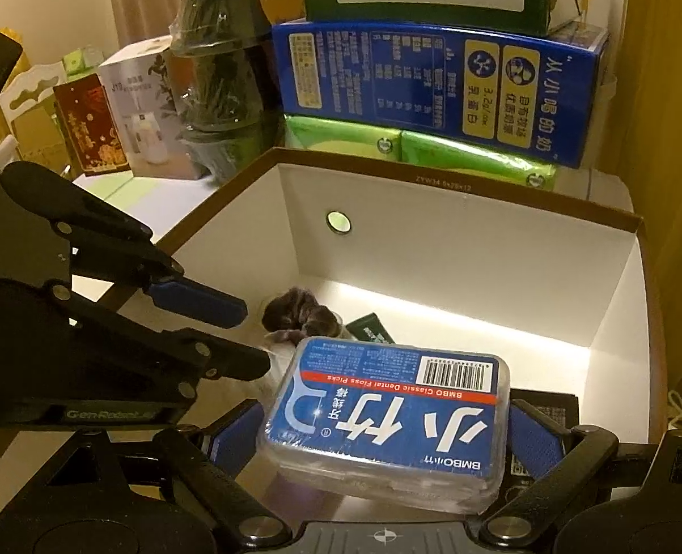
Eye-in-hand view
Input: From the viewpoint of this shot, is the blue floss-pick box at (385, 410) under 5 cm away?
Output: No.
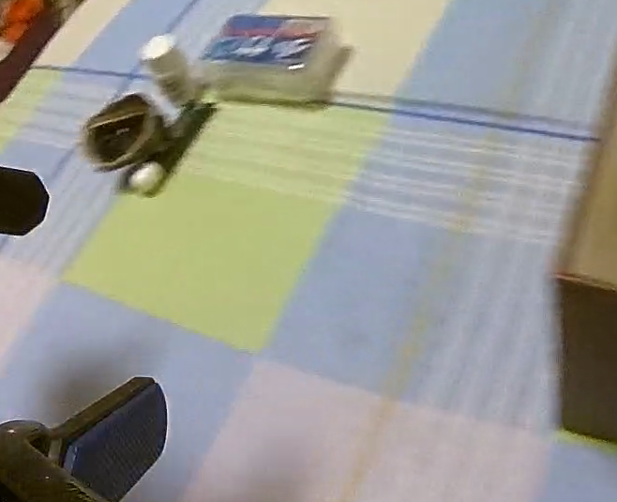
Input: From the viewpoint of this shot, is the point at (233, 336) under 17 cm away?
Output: No.
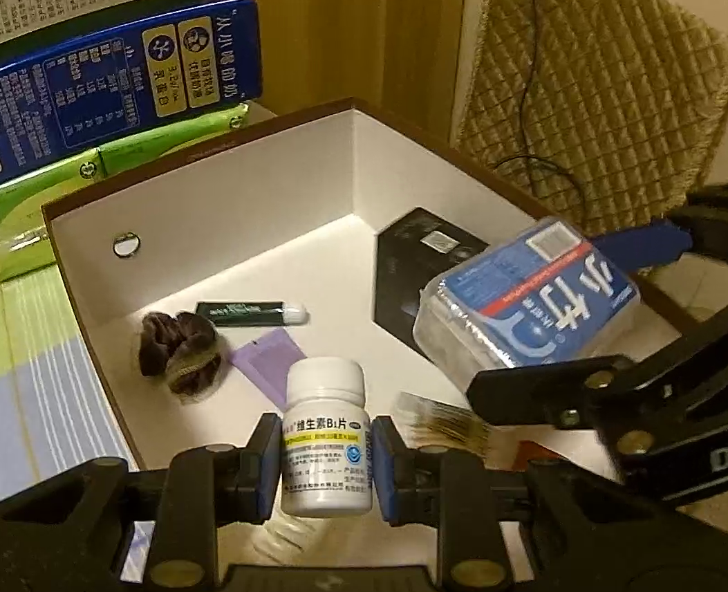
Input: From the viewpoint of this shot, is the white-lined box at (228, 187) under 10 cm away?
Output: No.
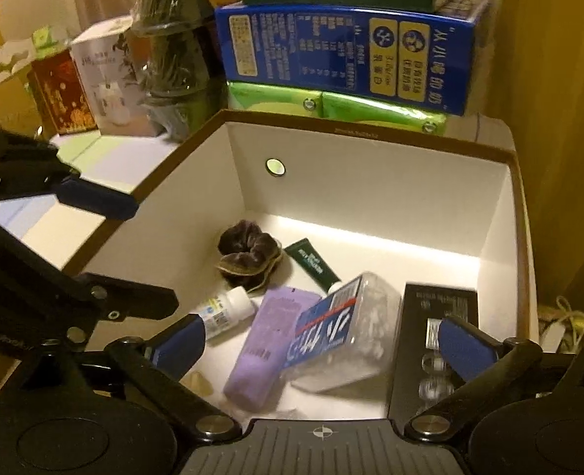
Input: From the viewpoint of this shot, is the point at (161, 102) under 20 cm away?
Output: No.
